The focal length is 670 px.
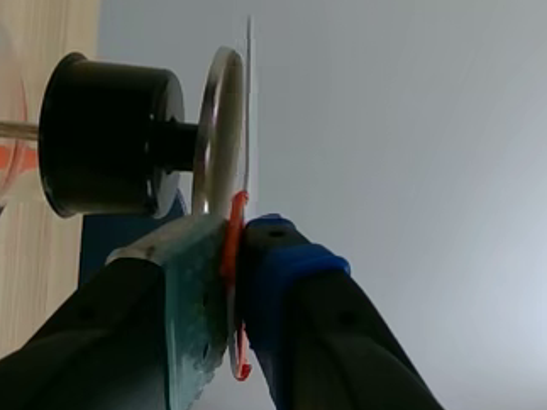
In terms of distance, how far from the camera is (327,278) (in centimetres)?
10.4

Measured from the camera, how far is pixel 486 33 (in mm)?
1217

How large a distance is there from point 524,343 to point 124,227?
1804mm

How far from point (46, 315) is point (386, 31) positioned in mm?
926

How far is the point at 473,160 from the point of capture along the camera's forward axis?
147.4cm

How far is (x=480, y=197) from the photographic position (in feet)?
5.152

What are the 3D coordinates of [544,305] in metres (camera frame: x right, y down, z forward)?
(0.795, 0.296, 1.903)

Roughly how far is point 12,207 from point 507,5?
101.1cm

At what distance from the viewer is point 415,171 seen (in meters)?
1.523

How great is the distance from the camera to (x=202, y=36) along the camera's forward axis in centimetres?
127.9

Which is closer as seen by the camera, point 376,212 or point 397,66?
point 397,66

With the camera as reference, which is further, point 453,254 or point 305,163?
point 453,254

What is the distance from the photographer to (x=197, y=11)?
1237 mm

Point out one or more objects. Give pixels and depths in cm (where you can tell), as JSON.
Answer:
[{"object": "paddle", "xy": [251, 78]}, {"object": "stopper", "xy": [104, 138], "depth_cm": 15.1}]

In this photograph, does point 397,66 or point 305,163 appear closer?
point 397,66

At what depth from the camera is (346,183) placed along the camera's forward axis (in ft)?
5.192

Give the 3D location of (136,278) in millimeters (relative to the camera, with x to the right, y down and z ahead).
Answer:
(-20, 11, 99)

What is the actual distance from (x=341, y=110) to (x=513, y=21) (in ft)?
1.268
